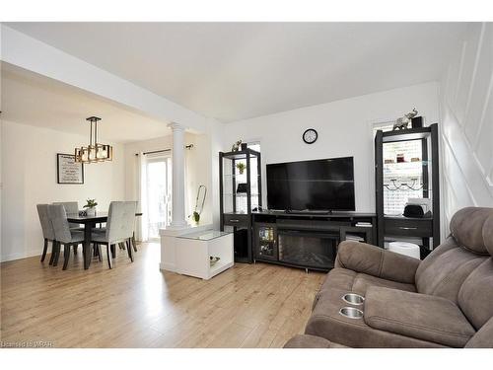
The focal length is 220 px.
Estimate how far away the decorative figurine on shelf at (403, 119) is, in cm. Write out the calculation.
Opposite edges: (392, 129), (418, 112)
Real size ≈ 35.6 cm
Size in pixels = √((418 - 392)² + (129 - 112)²) = 31 px
Depth = focal length · real size / size in pixels = 220 · 35.6 / 31 = 252.6 cm
